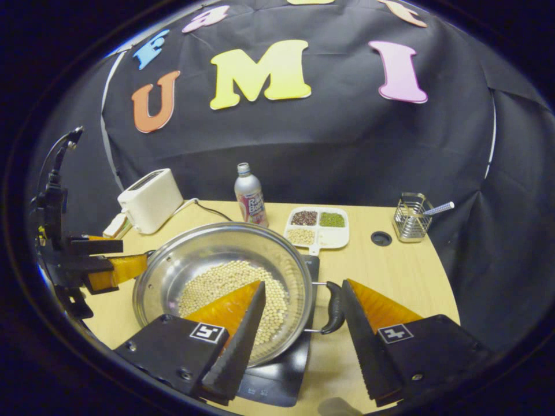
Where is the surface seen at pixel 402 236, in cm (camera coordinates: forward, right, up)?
(36.9, 29.6, -7.6)

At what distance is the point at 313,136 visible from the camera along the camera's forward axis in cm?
53.7

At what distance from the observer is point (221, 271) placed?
0.312 meters

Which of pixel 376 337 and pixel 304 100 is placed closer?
pixel 376 337

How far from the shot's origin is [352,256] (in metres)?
0.371

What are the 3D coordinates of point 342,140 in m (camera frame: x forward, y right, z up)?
(0.519, 0.196, 0.240)

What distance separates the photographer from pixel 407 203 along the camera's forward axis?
14.74 inches

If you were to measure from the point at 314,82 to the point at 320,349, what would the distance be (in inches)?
28.08

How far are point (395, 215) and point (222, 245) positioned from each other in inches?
16.90

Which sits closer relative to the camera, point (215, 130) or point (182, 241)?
point (182, 241)

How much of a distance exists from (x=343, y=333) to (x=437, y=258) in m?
0.296

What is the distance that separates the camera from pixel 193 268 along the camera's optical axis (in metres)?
0.311

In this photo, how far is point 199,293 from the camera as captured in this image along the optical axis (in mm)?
272

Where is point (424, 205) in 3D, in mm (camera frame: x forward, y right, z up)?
(356, 362, 10)

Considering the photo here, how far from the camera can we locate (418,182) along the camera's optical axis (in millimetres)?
518

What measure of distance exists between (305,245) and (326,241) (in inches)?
1.99

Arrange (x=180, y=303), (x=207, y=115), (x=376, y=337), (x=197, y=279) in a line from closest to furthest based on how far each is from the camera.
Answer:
(x=376, y=337) → (x=180, y=303) → (x=197, y=279) → (x=207, y=115)

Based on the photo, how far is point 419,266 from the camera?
29.9 cm

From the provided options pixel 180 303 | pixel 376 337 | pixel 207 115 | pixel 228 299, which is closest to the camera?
pixel 376 337

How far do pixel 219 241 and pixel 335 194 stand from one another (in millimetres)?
467

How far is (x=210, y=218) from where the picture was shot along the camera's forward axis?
1.943 feet

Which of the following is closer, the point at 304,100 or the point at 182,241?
the point at 182,241

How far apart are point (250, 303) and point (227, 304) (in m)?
0.016
